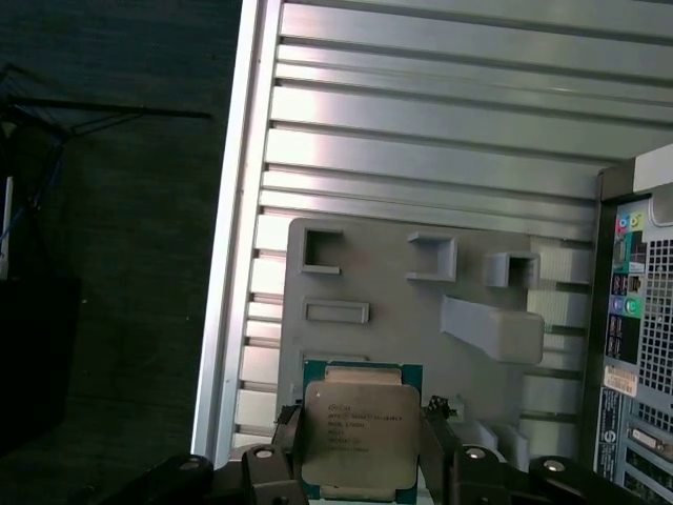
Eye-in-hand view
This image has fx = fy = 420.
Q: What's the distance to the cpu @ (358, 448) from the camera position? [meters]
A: Around 0.152 meters.
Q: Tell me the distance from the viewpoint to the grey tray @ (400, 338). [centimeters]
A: Around 37.0 centimeters.
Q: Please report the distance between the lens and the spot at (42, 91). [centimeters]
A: Around 124.6 centimeters.
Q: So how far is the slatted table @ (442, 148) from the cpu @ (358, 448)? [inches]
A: Around 11.8 inches.
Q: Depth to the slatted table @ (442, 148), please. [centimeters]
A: Around 38.2 centimeters.
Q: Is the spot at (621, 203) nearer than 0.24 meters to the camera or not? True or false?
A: False.
